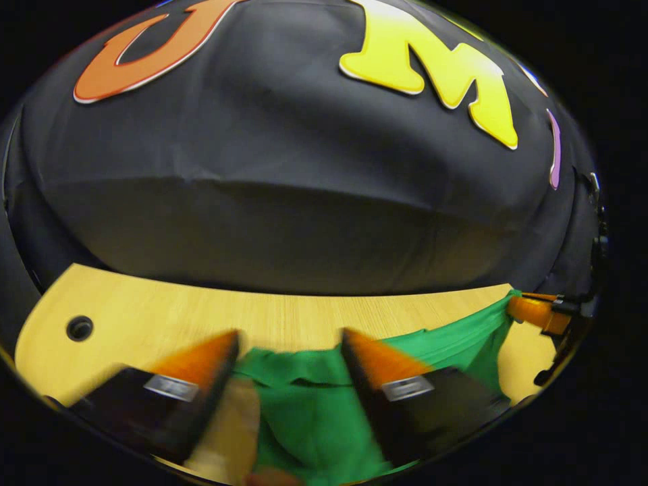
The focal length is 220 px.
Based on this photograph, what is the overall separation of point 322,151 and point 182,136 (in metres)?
0.145

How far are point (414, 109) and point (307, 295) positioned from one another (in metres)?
0.313

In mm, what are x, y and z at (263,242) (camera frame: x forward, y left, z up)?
(245, 70, 0)

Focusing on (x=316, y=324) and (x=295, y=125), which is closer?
(x=295, y=125)

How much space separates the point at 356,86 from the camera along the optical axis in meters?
0.161

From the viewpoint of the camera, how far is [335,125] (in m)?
0.183

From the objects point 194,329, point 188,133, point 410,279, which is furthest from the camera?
point 410,279

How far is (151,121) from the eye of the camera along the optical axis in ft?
0.444

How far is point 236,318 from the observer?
0.739 feet

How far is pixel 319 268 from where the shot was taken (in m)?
0.282

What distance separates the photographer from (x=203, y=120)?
0.154 m

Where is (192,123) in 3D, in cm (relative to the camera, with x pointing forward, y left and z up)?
(15.2, 12.4, 13.6)

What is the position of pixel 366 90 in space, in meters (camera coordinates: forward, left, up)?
(0.164, -0.051, 0.175)

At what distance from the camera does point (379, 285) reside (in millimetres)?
324

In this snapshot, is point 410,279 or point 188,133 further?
point 410,279

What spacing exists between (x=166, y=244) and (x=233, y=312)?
131mm

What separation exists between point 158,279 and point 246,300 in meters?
0.148

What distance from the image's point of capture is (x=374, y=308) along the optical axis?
302 mm

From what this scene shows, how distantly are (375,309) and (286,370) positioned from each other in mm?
168

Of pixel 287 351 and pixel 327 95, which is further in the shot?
pixel 287 351

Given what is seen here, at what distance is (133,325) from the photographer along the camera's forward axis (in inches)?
6.27

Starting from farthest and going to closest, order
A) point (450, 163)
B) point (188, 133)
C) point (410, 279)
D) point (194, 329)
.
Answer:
1. point (410, 279)
2. point (450, 163)
3. point (194, 329)
4. point (188, 133)

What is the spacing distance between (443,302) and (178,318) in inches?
16.08
